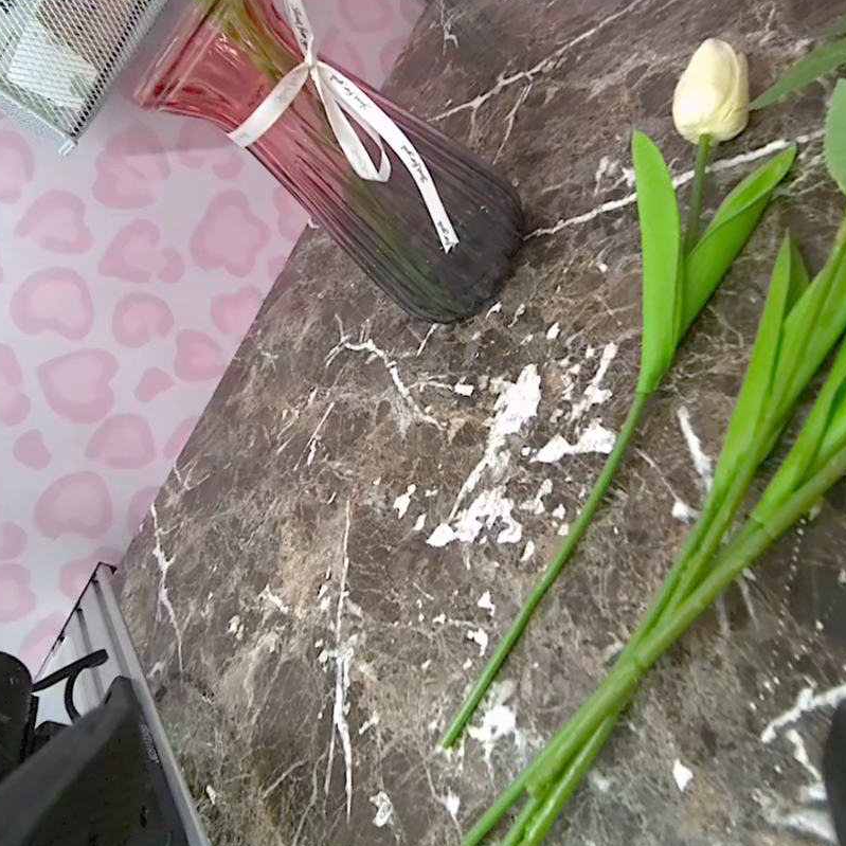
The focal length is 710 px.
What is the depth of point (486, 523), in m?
0.35
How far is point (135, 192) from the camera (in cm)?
74.4
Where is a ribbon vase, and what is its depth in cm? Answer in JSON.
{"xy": [346, 136], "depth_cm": 37.0}
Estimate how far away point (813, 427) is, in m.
0.24
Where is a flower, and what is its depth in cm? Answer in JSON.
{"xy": [706, 109], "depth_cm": 34.0}
